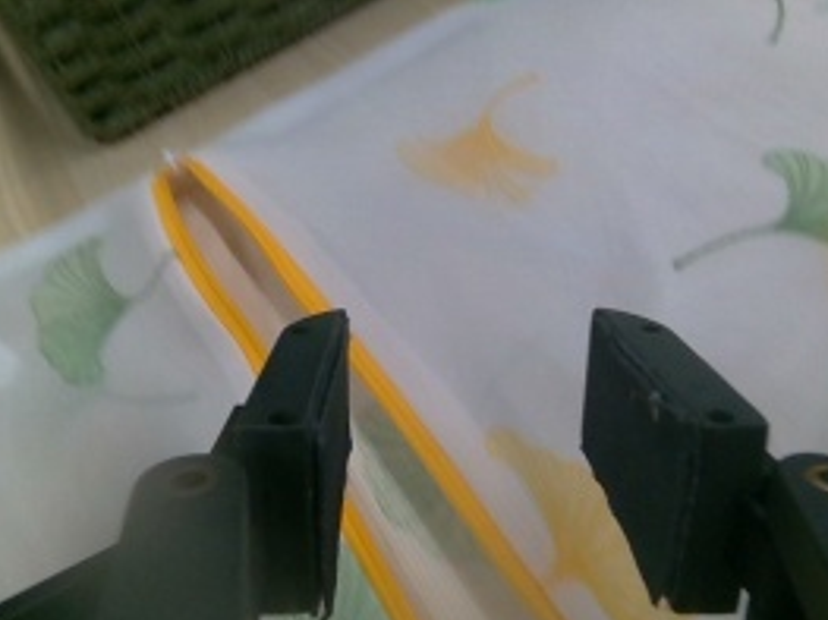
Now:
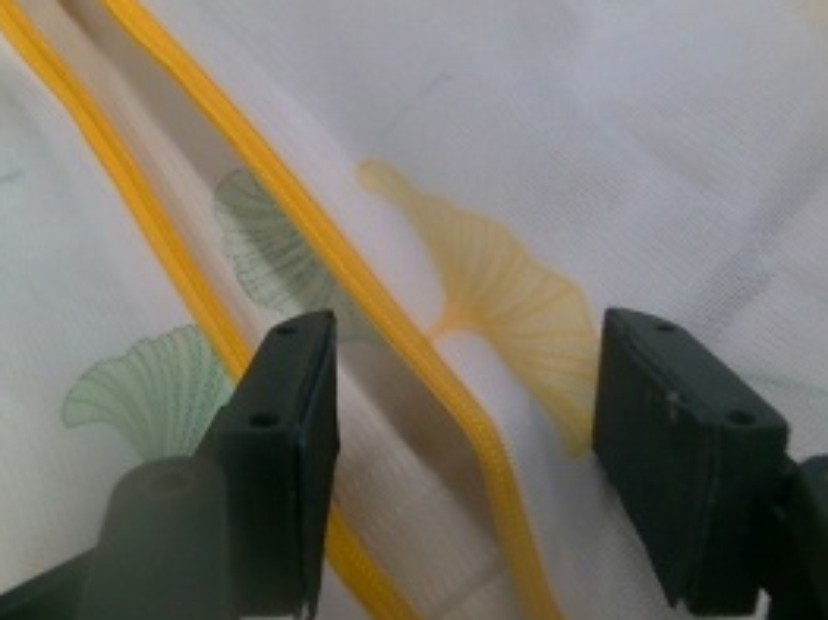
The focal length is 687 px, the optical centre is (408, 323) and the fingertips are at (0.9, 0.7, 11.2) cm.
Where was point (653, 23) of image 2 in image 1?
[714, 294]
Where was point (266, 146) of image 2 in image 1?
[390, 383]
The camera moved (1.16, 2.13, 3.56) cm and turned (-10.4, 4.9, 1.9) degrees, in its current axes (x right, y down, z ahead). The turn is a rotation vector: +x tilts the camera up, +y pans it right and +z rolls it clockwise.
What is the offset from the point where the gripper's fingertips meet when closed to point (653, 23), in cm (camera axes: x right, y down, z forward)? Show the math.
Same point in image 1: (714, 294)
Lens distortion: small
With the camera's turn undone = (714, 294) rotated by (10.4, -4.9, -1.9) degrees = (649, 161)
Parallax in y = 161 - 23 = 138 px
Pixels from centre = 161 - 323 = -162 px
Depth = (focal length * move down - pixels from centre * move ahead) / parallax = (687 * 2.13 - (-162) * 3.56) / 138 = (1463.31 - (-576.72)) / 138 = 2040.03 / 138 = 14.8 cm
Right of the camera = (x - centre x) * depth / focal length = (653 - 408) * 14.8 / 687 = 5.3 cm
Down from the camera = (y - centre y) * depth / focal length = (23 - 323) * 14.8 / 687 = -6.5 cm
Offset = (right, down, depth) - fingertips = (5.3, -6.5, 14.8) - (0.9, 0.7, 11.2) = (4.4, -7.2, 3.6) cm
If I closed now, would that point be between the fingertips? no
